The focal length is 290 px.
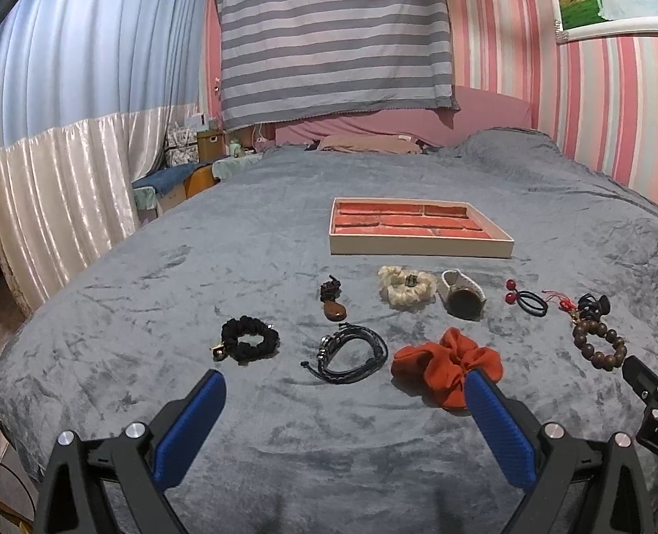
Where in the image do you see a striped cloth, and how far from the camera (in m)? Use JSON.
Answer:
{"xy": [333, 48], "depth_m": 1.641}

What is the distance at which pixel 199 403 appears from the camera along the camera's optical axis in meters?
0.084

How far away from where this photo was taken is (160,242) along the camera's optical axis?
0.567m

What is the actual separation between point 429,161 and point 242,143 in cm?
153.6

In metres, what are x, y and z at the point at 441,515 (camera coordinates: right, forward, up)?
(0.073, 0.128, -0.166)

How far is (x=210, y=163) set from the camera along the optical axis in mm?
2030

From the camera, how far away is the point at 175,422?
0.231ft

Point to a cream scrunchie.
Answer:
[406,287]

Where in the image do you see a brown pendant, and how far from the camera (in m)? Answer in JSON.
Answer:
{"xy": [332, 307], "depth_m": 0.350}

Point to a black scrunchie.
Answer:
(250, 339)

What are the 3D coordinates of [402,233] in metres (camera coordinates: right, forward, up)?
(0.141, 0.547, 0.066)

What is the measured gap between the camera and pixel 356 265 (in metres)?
0.441

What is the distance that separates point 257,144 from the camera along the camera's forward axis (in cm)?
211.4

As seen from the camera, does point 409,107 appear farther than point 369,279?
Yes

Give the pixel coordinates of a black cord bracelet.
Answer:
(352,358)

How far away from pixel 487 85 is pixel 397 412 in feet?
8.060

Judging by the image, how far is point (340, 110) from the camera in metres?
1.872

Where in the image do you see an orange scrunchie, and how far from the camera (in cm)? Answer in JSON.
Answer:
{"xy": [446, 367], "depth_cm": 20.7}

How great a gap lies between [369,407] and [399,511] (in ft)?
0.312

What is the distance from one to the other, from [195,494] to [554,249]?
2.325 ft

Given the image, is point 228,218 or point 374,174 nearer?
point 228,218

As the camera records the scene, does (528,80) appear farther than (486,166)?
Yes

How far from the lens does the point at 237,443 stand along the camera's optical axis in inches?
7.52
